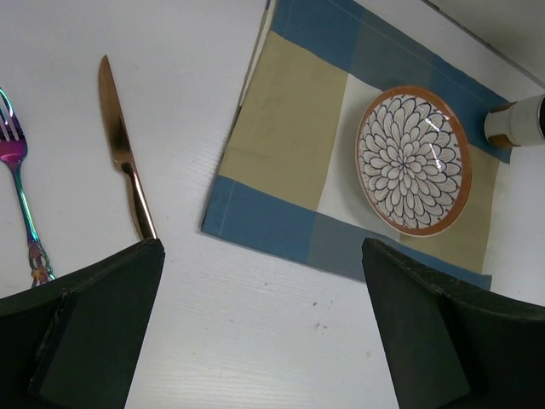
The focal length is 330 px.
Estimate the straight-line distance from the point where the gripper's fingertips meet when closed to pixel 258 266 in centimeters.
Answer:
24.3

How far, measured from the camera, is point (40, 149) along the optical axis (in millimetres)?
313

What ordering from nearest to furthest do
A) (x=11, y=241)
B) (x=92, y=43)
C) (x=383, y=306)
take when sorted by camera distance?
(x=383, y=306)
(x=11, y=241)
(x=92, y=43)

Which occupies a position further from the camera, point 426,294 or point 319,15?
point 319,15

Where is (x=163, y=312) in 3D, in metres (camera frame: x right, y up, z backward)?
(-0.116, -0.107, -0.345)

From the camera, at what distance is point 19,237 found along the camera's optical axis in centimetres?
30.3

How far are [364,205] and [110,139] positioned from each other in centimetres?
31.2

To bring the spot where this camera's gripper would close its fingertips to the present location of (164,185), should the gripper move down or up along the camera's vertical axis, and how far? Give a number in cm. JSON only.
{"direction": "up", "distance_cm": 4.2}

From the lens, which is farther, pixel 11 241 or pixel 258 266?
pixel 258 266

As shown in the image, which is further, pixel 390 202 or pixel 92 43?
pixel 390 202

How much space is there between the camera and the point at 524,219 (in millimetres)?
578

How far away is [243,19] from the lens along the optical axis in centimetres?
39.8

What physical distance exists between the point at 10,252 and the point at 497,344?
0.369m

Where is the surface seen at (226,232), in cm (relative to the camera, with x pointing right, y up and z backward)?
(-5.4, -2.5, -37.0)

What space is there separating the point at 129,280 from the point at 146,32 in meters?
0.333

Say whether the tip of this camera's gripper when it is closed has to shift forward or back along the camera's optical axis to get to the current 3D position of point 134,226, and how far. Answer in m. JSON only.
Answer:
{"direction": "forward", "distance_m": 0.190}

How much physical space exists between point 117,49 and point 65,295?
1.114ft

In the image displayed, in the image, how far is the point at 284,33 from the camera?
416 mm

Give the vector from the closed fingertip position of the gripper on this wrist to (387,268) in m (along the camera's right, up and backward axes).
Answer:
(0.046, -0.005, 0.032)

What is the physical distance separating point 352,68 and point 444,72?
0.177 meters

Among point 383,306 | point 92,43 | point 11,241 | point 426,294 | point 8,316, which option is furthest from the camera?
point 92,43

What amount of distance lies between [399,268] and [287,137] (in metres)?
0.319

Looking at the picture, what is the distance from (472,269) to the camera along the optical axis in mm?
515

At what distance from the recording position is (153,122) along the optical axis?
0.353 metres

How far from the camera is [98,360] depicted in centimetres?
9.6

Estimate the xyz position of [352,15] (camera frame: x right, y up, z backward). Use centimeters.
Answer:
(10.7, 26.8, -45.8)

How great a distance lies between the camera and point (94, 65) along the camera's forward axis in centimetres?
33.4
